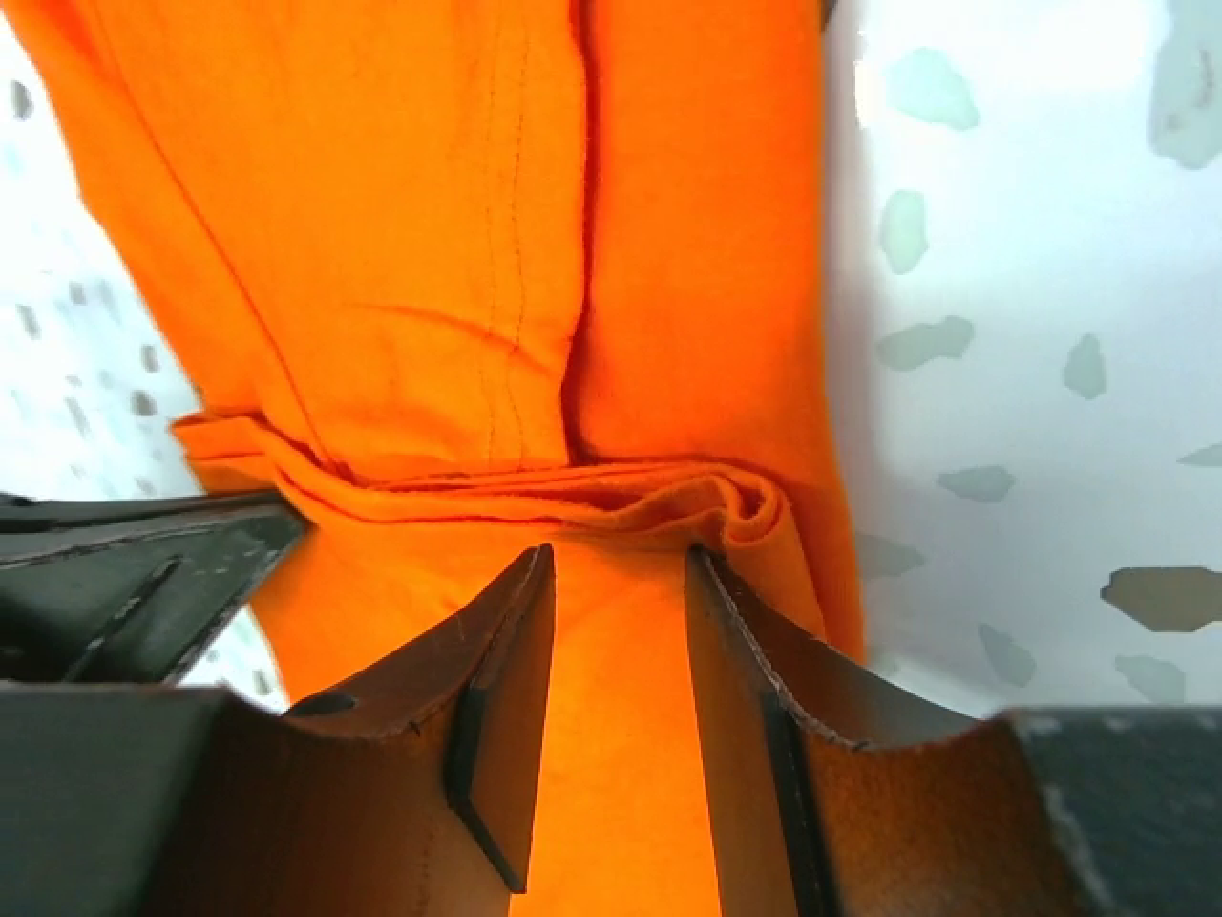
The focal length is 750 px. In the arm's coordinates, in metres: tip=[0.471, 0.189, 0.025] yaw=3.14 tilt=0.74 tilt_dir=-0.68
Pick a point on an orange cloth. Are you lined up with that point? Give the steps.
Orange cloth: at (472, 262)
Going straight down, the gripper lands at: (631, 551)
Gap right in the image ≈ -0.034 m
Gap up in the image ≈ 0.055 m
Image right, in the arm's axes = (cos(yaw), sin(yaw)) = (cos(3.14), sin(3.14)) = (-1.000, 0.002)
Image up, in the arm's axes = (-sin(yaw), cos(yaw)) = (-0.002, -1.000)
Move = gap right × image right + gap up × image up = -0.034 × (-1.000, 0.002) + 0.055 × (-0.002, -1.000) = (0.034, -0.055) m
Goal = tip + move = (0.471, 0.189) + (0.034, -0.055) = (0.505, 0.134) m
Distance to move = √(0.034² + (-0.055)²) = 0.065 m
Lined up (within 0.02 m)? 0.065 ≥ 0.02, so no
